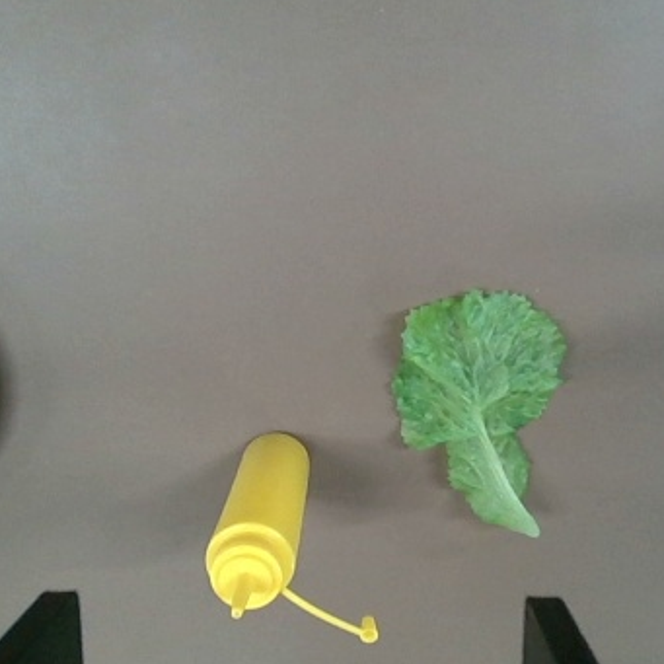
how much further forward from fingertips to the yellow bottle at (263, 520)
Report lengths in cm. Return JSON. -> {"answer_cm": 23.4}
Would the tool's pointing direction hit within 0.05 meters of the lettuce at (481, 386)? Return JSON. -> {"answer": false}
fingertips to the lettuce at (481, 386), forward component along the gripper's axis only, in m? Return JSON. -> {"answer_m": 0.332}
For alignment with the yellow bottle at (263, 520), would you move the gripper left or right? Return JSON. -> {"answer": "left"}
